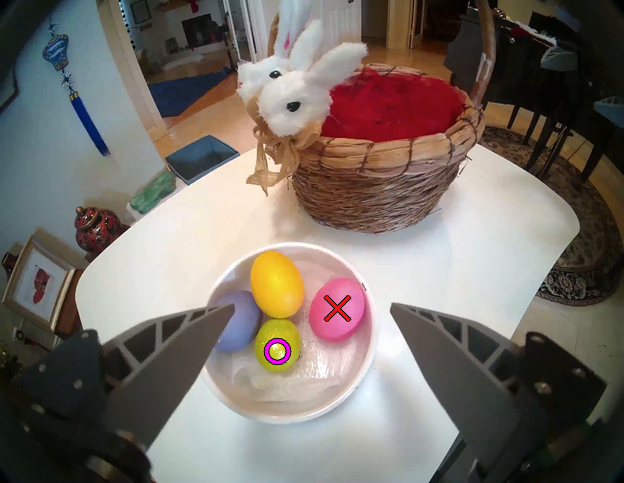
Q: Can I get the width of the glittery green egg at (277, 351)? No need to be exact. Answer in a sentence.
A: To fit around the glittery green egg at (277, 351), the fingers should spread 34mm.
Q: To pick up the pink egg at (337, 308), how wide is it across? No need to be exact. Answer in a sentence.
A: Side to side, the width of the pink egg at (337, 308) is about 40mm.
